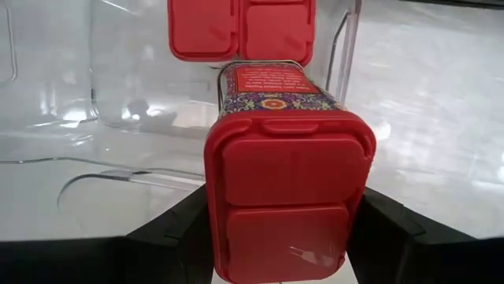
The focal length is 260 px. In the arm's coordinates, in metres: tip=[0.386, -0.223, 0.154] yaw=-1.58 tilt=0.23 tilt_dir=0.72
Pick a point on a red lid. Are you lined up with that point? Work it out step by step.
Red lid: at (203, 19)
Spot straight below the gripper: (279, 186)
Gap right in the image ≈ -0.056 m
Gap up in the image ≈ 0.086 m
Image right, in the arm's axes = (cos(yaw), sin(yaw)) = (cos(-1.58), sin(-1.58)) = (-0.009, -1.000)
Image up, in the arm's axes = (-sin(yaw), cos(yaw)) = (1.000, -0.009)
Move = gap right · image right + gap up · image up = -0.056 · (-0.009, -1.000) + 0.086 · (1.000, -0.009) = (0.087, 0.055) m
New position = tip + move = (0.386, -0.223) + (0.087, 0.055) = (0.473, -0.168) m
Length of the move = √(0.087² + 0.055²) = 0.103 m
Lined up (within 0.02 m)? 0.103 ≥ 0.02, so no
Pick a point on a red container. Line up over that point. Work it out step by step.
Red container: at (291, 146)
Spot straight below the gripper: (279, 186)
Gap right in the image ≈ 0.005 m
Gap up in the image ≈ 0.025 m
Image right, in the arm's axes = (cos(yaw), sin(yaw)) = (cos(-1.58), sin(-1.58)) = (-0.009, -1.000)
Image up, in the arm's axes = (-sin(yaw), cos(yaw)) = (1.000, -0.009)
Move = gap right · image right + gap up · image up = 0.005 · (-0.009, -1.000) + 0.025 · (1.000, -0.009) = (0.025, -0.005) m
New position = tip + move = (0.386, -0.223) + (0.025, -0.005) = (0.411, -0.228) m
Length of the move = √(0.025² + (-0.005)²) = 0.025 m
Lined up before moving (within 0.02 m)? 0.025 ≥ 0.02, so no
